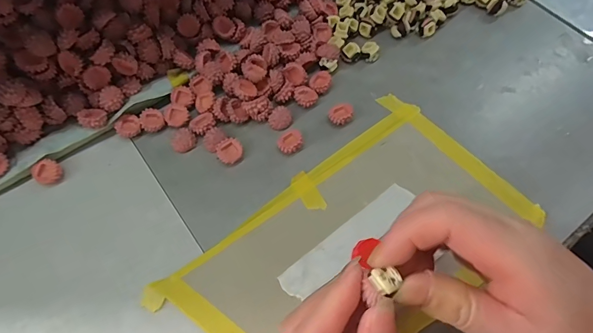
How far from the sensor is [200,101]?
318 mm

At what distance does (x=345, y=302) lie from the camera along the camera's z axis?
0.587 feet

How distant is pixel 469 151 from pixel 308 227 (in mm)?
144

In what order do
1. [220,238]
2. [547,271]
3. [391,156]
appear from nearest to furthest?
[547,271], [220,238], [391,156]

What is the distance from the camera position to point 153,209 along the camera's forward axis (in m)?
0.28

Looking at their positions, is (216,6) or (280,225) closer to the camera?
(280,225)

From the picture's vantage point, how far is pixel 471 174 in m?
0.29

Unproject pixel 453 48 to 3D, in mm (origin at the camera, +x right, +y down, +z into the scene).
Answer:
(147, -110, 350)

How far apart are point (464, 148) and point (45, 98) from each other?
328 millimetres

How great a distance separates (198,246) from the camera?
0.882 feet

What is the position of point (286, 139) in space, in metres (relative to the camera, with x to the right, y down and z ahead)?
(-0.008, -0.022, 0.299)

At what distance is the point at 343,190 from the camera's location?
0.936 ft

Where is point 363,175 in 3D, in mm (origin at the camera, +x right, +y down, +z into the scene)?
(52, 7, 290)

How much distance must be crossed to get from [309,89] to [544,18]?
0.823 ft

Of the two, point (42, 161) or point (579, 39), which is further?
point (579, 39)

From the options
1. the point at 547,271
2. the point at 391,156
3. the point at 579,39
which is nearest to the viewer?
the point at 547,271

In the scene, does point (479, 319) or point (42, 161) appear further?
point (42, 161)

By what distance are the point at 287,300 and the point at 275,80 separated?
0.573 feet

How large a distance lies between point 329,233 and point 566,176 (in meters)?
0.19

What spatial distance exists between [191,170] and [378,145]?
0.494 feet

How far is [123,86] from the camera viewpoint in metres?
0.30

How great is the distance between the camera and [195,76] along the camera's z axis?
32.3cm

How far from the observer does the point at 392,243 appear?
18.3cm
